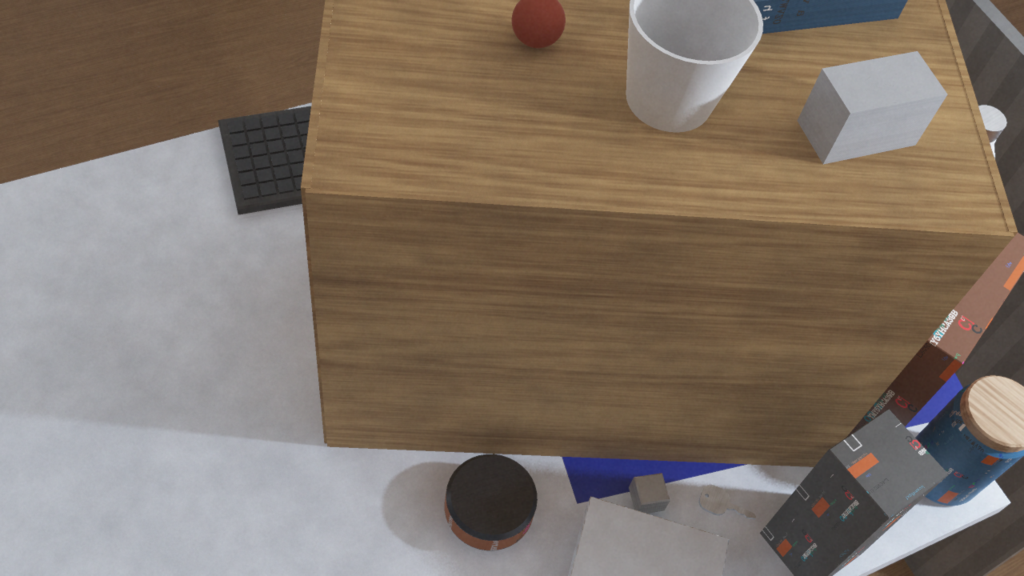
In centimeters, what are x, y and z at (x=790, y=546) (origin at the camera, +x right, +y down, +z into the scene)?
(25.8, 24.0, 101.5)

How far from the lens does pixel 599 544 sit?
99.4 centimetres

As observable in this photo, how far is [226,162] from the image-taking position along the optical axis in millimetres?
1221

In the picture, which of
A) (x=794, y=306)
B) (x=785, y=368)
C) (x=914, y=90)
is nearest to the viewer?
(x=914, y=90)

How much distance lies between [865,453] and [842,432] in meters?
0.139

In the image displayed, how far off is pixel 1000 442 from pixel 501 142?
0.546m

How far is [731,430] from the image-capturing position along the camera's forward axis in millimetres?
1029

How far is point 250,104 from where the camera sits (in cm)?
216.3

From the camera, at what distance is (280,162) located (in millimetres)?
1216

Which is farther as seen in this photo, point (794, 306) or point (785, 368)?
point (785, 368)

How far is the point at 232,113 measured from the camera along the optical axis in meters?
2.146

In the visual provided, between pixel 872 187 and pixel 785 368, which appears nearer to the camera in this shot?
pixel 872 187

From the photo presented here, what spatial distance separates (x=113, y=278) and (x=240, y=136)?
216 mm

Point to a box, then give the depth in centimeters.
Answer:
(852,498), 89.6 centimeters

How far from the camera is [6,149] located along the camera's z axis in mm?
2042

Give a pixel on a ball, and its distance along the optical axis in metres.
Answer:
(538, 22), 0.787 metres

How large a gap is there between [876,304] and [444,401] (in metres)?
0.376

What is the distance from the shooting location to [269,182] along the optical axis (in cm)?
120.4

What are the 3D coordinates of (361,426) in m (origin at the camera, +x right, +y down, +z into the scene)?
(-0.140, 0.128, 1.018)
